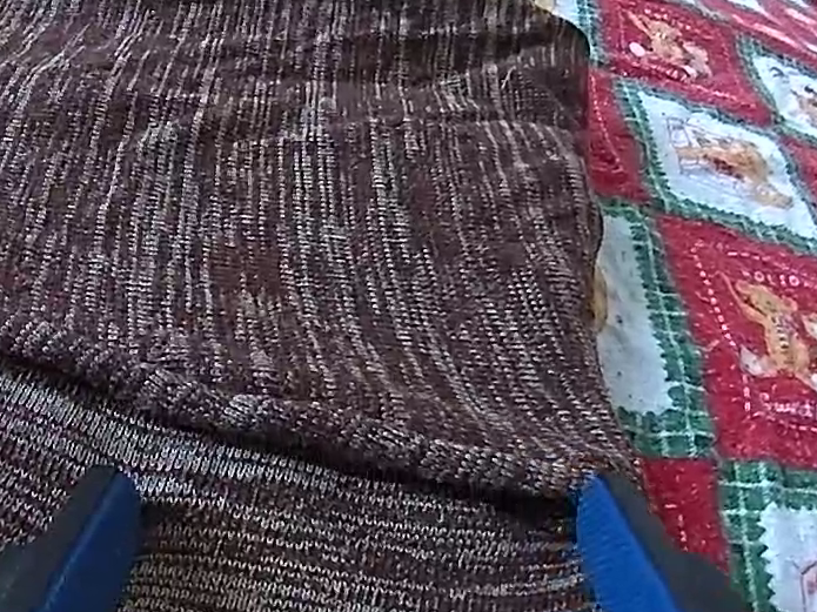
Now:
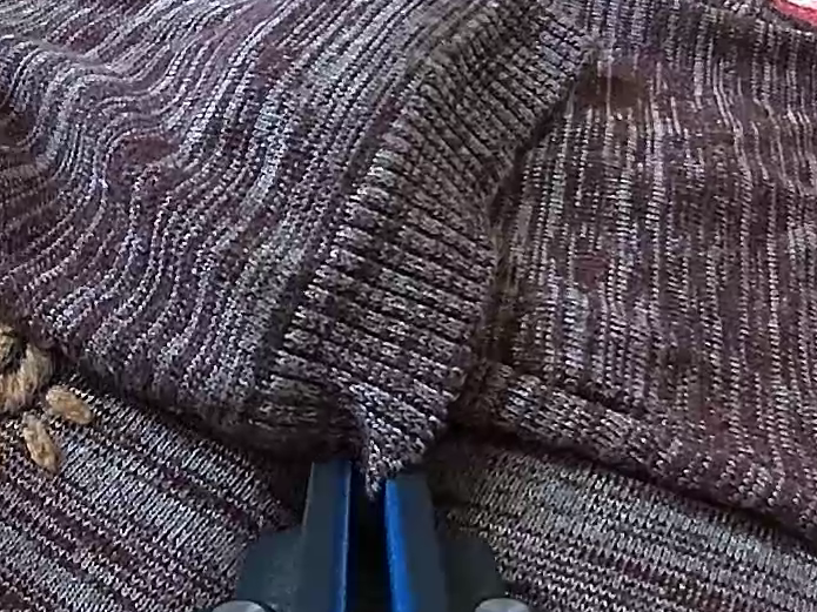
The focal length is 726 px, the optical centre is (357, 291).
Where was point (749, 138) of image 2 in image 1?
[133, 62]
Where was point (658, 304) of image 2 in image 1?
out of view
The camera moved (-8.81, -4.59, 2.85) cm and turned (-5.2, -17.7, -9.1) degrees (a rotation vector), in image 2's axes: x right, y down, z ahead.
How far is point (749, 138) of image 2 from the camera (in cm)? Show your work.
Match in image 1: (133, 62)
Lens distortion: too large to triangulate
Depth by eye ≈ 15.8 cm
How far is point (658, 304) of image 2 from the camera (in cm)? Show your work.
Match in image 1: out of view, so can't triangulate
Depth by eye ≈ 13.2 cm
